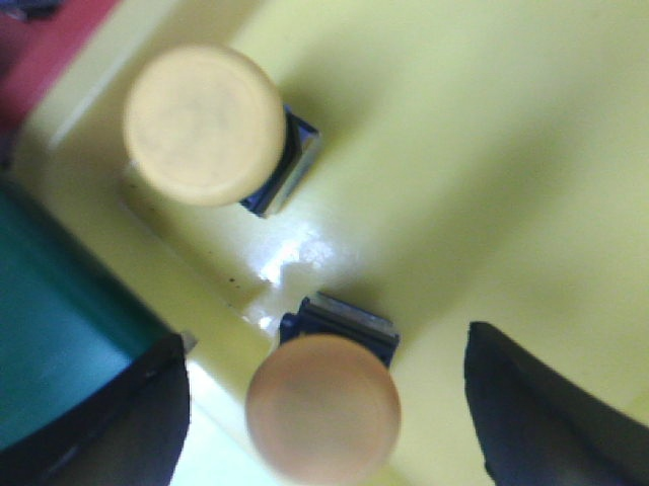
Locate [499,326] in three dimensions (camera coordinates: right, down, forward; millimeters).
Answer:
(67, 36, 188)

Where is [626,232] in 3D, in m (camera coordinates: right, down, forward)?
(0.111, 0.000, 0.184)

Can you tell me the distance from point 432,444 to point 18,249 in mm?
156

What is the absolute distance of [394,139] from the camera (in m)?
0.191

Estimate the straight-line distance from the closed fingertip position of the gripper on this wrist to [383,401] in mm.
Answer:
17

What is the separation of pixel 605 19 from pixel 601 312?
10.7 cm

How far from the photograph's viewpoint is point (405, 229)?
191 millimetres

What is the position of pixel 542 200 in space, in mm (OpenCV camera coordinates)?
(82, -11, 186)

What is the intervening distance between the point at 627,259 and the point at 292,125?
13.1cm

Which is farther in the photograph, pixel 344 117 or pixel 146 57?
pixel 344 117

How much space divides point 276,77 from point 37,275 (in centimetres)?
11.0

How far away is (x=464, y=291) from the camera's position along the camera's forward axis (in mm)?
190

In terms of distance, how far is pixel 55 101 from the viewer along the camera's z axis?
171 millimetres

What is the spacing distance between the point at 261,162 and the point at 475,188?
100 millimetres

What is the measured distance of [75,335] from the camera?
134mm

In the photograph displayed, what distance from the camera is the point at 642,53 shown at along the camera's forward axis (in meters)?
0.182

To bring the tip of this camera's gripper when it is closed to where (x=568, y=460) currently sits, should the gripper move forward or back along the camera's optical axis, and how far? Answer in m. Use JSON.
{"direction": "back", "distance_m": 0.045}

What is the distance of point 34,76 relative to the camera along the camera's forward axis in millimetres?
171

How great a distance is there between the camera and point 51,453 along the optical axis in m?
0.069

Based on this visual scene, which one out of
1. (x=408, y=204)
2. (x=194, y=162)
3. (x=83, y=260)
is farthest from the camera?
(x=408, y=204)

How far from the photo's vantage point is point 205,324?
183 mm

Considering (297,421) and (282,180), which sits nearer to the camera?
(297,421)

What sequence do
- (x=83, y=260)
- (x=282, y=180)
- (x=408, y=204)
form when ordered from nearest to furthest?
1. (x=83, y=260)
2. (x=282, y=180)
3. (x=408, y=204)

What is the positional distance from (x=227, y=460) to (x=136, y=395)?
0.134 metres

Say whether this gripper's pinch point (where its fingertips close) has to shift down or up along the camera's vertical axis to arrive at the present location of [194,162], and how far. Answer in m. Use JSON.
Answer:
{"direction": "up", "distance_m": 0.049}

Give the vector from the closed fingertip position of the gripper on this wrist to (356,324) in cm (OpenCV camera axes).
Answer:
(0.9, 0.1, 5.9)

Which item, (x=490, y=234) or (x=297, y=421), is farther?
(x=490, y=234)
